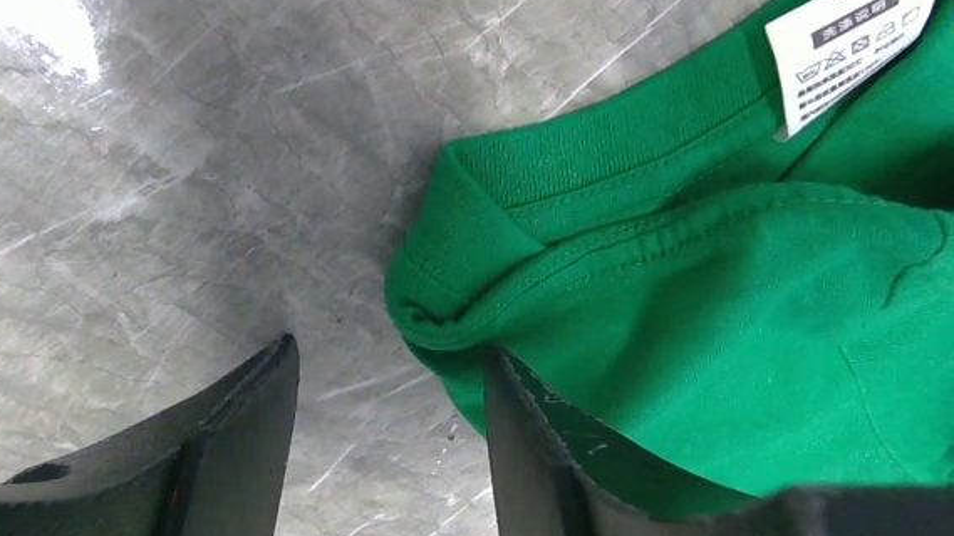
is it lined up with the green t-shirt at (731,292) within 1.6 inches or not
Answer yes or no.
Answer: No.
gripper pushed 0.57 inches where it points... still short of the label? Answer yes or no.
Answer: Yes.
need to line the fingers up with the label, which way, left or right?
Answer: Right.
